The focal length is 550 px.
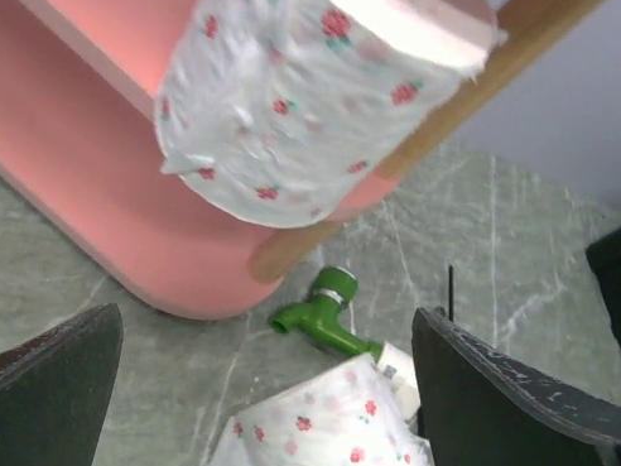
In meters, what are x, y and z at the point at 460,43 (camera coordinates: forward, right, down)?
(0.205, 0.055, -0.069)

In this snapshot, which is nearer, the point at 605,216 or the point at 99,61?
the point at 99,61

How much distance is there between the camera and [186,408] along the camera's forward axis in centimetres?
40.0

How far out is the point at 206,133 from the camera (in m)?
0.22

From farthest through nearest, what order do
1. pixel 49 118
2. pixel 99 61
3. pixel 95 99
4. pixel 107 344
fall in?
1. pixel 95 99
2. pixel 49 118
3. pixel 99 61
4. pixel 107 344

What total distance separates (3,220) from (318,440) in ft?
0.91

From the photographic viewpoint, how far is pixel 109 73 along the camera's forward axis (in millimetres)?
274

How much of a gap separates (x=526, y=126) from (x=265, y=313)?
1.633ft

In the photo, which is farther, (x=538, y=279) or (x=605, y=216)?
(x=605, y=216)

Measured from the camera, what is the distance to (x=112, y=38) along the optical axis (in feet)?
0.90

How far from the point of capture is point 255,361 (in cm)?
44.9

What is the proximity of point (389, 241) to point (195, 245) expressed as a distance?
0.25 m

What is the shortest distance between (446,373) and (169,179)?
37.5cm

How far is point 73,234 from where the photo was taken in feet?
1.29

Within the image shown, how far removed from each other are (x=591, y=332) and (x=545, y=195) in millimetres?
218

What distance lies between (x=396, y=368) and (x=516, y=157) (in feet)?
1.58

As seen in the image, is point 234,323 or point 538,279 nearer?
point 234,323

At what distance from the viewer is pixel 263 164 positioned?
228 mm

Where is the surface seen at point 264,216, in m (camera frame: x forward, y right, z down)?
(0.255, -0.022, -0.008)

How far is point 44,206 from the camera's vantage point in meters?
0.39

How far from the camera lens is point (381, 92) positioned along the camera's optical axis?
0.19 meters

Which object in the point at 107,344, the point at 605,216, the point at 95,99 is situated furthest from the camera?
the point at 605,216

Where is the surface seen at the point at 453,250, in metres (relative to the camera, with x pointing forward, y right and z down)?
(0.655, 0.170, 0.021)
